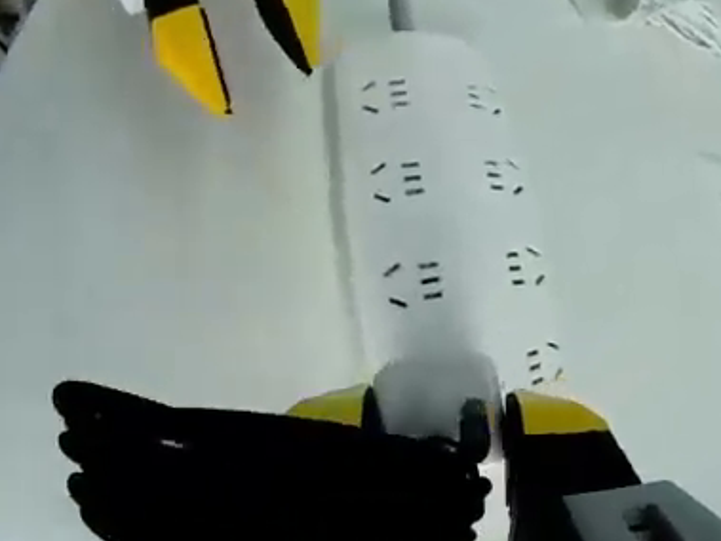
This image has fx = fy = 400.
Is the surface at (219,260) less than 300 millimeters from the camera?
Answer:
Yes
Please tell me the depth of the surface at (143,261) as seen from the camera.
Answer:
Around 182 millimeters
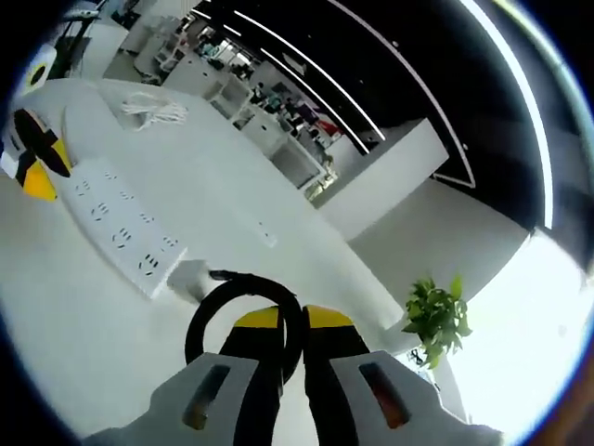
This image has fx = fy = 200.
Is the surface at (157,104) less than 200 millimeters from the camera?
Answer:
No
Please tell me the depth of the surface at (327,264) as seen from the camera.
Answer:
Around 668 millimeters
